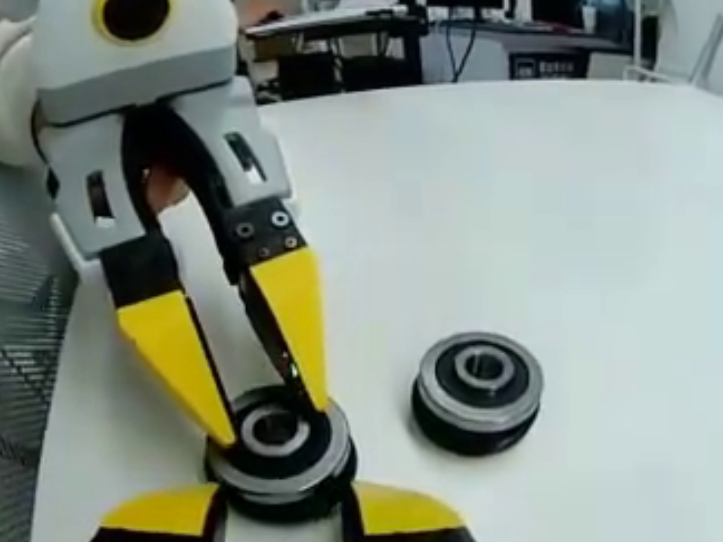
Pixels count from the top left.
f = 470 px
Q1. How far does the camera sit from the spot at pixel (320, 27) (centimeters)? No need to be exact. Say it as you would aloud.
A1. Seventy centimetres

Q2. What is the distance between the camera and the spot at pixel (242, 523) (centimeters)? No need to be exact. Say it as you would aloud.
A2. Twelve centimetres

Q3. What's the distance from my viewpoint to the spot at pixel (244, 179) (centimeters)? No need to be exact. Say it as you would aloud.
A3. Fifteen centimetres

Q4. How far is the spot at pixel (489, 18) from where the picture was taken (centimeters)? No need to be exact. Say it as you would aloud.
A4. Two hundred forty-two centimetres

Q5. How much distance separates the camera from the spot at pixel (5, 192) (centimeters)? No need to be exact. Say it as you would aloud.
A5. Twenty-three centimetres

